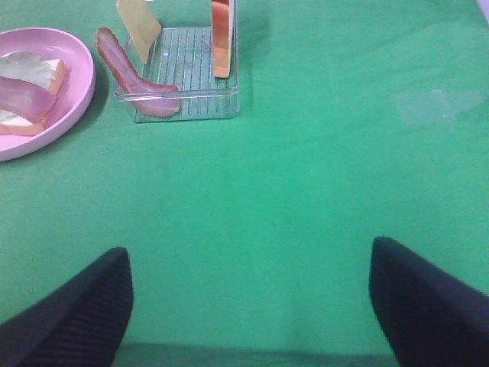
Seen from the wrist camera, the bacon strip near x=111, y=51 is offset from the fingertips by 12.8 centimeters left.
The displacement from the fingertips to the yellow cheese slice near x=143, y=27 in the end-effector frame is 11.7 centimeters left, 6.7 centimeters up and 41.2 centimeters forward.
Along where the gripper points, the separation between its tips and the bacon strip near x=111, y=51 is 30.6 centimeters.
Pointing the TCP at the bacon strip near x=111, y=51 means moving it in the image up.
